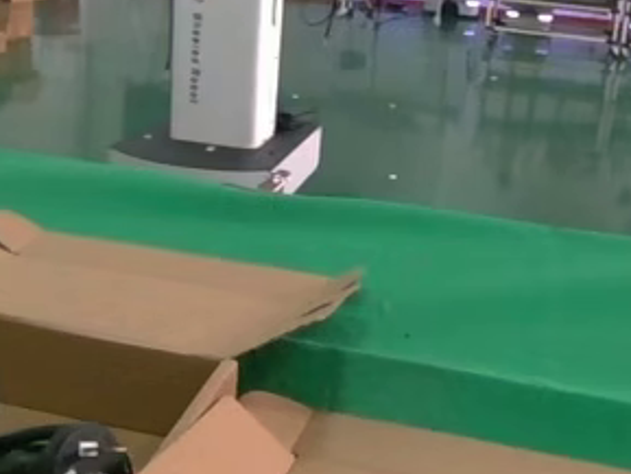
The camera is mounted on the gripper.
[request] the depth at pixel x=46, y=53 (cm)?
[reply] Approximately 485.0 centimeters.
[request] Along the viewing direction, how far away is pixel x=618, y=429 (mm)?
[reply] I'd say 485 millimeters.
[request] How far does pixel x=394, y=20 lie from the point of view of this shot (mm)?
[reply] Estimated at 6076 millimeters.
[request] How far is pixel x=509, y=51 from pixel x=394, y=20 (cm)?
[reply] Roughly 101.4 centimeters.
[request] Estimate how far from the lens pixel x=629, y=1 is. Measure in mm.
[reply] Maybe 5434 millimeters.
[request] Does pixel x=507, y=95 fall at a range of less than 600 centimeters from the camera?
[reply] yes
